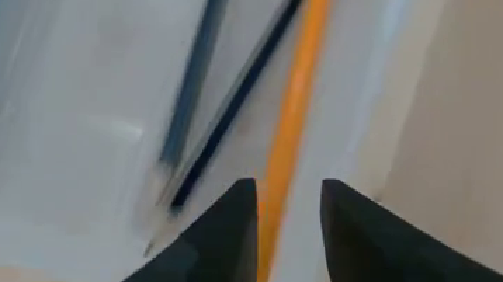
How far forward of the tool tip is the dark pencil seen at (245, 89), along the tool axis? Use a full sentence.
Projected onto the approach axis, the distance from the fingertips to the dark pencil seen at (245, 89) comes to 0.061 metres.
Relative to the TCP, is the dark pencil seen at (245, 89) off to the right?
no
